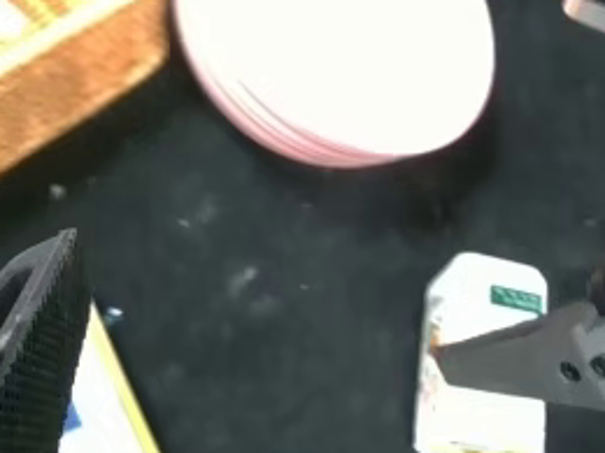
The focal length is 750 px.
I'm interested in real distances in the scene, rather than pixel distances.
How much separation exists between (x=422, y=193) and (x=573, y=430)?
0.132 metres

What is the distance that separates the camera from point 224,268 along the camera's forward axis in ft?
1.096

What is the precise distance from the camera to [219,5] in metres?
0.295

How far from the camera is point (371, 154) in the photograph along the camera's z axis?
0.974 feet

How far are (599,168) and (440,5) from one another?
0.128 m

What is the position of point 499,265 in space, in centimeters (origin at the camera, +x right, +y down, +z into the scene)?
(8.4, 1.7, 31.9)

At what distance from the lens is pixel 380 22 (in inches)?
13.87

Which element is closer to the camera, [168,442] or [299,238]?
[168,442]

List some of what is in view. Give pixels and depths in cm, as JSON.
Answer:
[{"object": "packet", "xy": [482, 421], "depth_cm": 28.6}]

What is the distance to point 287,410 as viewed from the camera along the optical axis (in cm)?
31.2

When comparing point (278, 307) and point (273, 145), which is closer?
point (273, 145)

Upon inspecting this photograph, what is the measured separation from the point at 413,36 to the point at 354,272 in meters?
0.114

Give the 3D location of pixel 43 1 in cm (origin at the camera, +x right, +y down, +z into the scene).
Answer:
(-12.5, -10.8, 36.9)

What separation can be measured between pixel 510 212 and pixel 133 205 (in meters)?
0.186

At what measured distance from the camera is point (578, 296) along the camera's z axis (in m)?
0.368

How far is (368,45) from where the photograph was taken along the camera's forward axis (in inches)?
13.54

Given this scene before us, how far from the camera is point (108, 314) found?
1.029 ft

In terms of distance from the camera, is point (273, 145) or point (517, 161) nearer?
point (273, 145)
